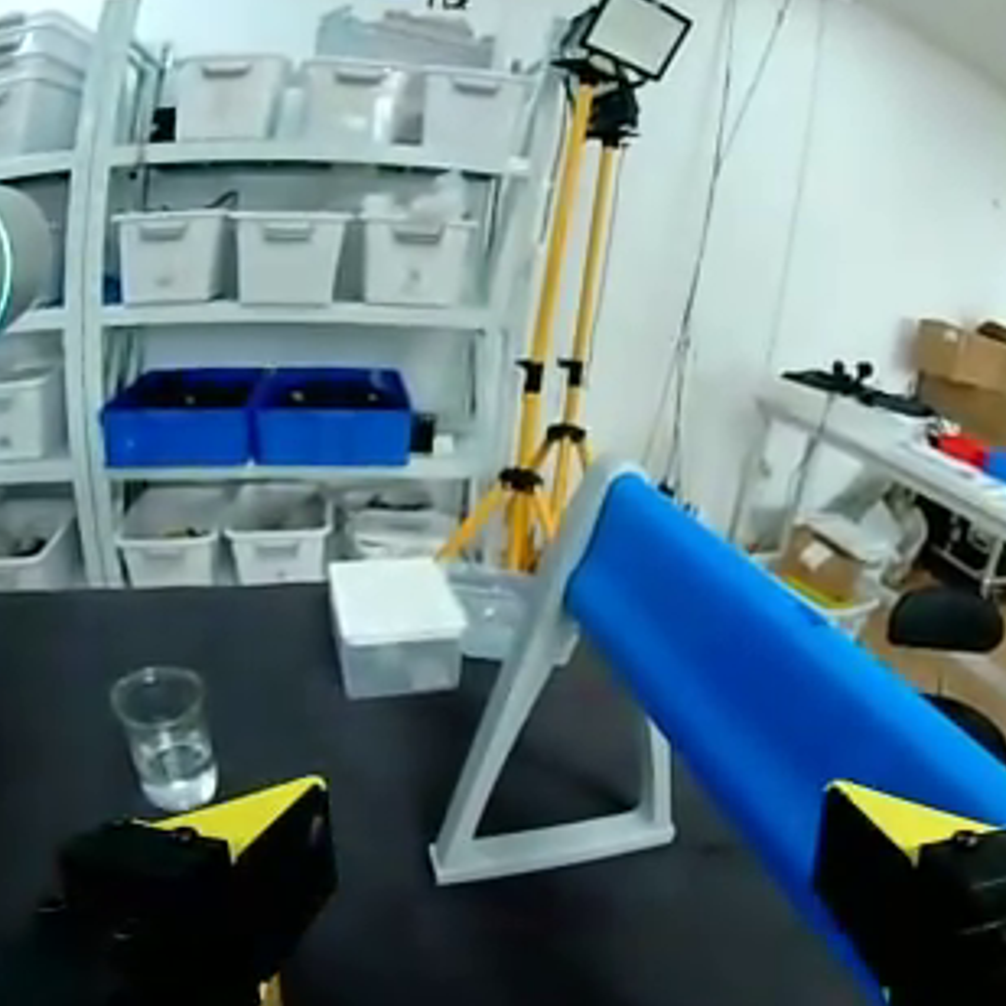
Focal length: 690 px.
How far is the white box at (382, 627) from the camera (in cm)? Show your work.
Physical size ≈ 10.6 cm
Edge pixels: (337, 633), (463, 619)
Size in pixels = √((463 − 337)² + (633 − 619)²) = 127 px
Distance = focal length × physical size ÷ size in pixels = 690 × 10.6 ÷ 127 = 57.6 cm
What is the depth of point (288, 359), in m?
2.072
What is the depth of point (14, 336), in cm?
158.1
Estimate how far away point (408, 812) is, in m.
0.442
